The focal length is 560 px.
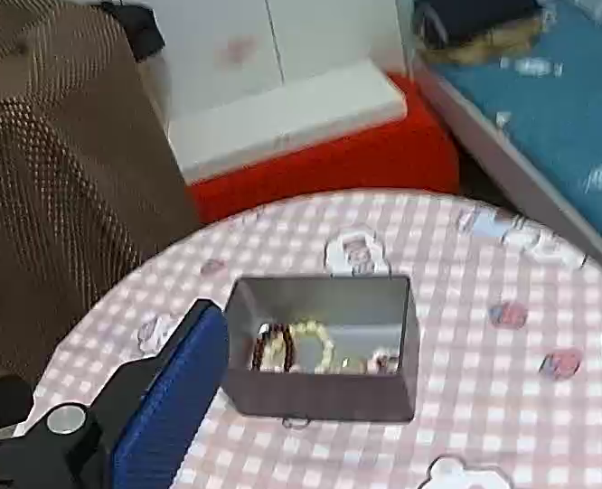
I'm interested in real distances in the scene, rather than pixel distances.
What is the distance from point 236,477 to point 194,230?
0.953m

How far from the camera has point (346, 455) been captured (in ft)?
1.296

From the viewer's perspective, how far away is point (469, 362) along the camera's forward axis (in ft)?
1.389

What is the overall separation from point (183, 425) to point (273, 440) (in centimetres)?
33.5

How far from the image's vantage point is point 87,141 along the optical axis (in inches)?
35.42

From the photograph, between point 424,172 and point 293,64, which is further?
point 293,64

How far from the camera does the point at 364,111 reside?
1.375 m

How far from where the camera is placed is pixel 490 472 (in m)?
0.352

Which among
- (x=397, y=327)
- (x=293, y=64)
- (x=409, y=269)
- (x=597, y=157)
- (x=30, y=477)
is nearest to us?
(x=30, y=477)

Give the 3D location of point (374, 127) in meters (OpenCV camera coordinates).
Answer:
(0.185, -0.295, 1.389)

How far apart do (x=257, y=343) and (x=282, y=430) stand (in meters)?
0.089

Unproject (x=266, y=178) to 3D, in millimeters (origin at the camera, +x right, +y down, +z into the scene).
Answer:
(-87, -161, 1377)

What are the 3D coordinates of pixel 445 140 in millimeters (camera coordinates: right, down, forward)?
(375, -271, 1410)

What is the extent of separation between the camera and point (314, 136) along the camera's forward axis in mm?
1387

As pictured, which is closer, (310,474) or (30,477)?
(30,477)

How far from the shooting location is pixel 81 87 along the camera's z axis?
909mm

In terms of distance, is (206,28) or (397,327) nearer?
(397,327)

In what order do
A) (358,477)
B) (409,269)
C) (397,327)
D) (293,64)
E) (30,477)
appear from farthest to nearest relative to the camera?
(293,64) → (409,269) → (397,327) → (358,477) → (30,477)

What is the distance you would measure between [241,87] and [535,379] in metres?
1.376

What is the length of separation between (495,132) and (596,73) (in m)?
0.339

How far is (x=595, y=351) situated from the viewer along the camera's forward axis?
0.391m

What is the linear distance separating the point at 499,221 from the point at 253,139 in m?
0.959

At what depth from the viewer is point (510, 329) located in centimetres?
43.4
